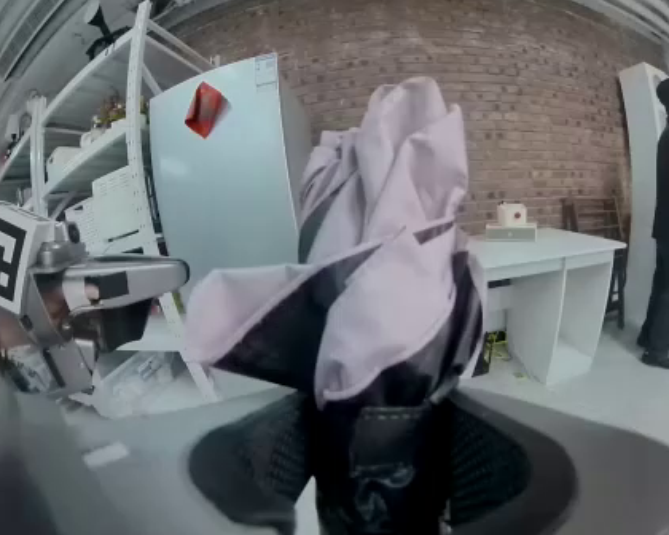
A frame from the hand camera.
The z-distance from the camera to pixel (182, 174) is 30 inches.
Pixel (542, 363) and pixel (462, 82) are 64 inches apart.
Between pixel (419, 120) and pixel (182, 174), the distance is 36 inches.
